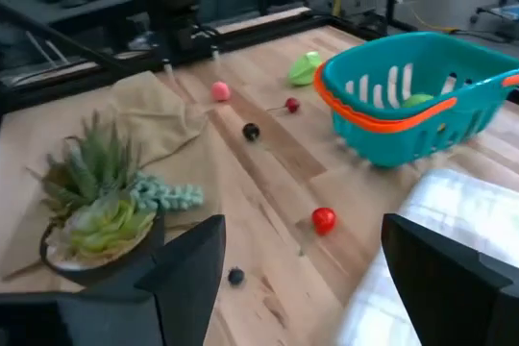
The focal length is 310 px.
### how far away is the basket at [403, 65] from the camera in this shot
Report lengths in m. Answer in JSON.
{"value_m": 0.456}

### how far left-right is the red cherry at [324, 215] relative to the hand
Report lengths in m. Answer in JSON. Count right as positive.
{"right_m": 0.035}

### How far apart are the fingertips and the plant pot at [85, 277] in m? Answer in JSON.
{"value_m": 0.222}

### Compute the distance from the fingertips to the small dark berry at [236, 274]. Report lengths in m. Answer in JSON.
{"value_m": 0.193}

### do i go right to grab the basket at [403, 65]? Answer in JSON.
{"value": true}

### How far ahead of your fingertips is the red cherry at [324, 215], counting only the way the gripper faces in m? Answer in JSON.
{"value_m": 0.179}

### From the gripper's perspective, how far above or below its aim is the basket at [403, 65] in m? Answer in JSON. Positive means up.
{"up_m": 0.043}

